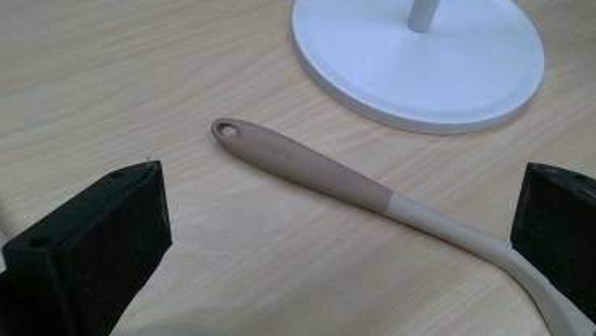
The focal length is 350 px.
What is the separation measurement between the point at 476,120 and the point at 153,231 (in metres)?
0.225

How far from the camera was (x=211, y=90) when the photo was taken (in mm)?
257

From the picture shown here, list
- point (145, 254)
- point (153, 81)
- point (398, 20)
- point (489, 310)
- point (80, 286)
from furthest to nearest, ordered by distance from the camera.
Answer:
point (398, 20)
point (153, 81)
point (489, 310)
point (145, 254)
point (80, 286)

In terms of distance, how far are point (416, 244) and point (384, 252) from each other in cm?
2.1

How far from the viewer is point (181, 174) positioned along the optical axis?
8.66 inches

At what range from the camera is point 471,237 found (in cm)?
19.5

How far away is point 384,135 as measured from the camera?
24.2 cm

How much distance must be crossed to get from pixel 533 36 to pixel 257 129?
0.251 metres

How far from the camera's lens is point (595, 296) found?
0.220 feet

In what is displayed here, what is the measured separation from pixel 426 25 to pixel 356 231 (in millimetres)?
184

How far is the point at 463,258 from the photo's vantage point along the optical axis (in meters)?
0.197

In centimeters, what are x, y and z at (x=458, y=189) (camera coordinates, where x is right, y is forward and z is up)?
(10.4, 22.1, -1.4)

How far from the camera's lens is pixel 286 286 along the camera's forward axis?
18.6 cm

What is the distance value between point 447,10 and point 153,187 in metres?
0.309

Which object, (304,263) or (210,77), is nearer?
(304,263)

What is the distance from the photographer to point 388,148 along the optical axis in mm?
236

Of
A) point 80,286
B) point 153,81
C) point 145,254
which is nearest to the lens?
point 80,286

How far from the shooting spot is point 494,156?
0.773 ft

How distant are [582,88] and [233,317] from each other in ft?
1.033

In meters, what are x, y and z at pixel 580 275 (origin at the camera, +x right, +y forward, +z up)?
(0.060, 0.070, -0.023)

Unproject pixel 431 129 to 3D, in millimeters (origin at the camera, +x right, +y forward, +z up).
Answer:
(92, 240, 27)

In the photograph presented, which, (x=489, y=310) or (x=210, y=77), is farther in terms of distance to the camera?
(x=210, y=77)
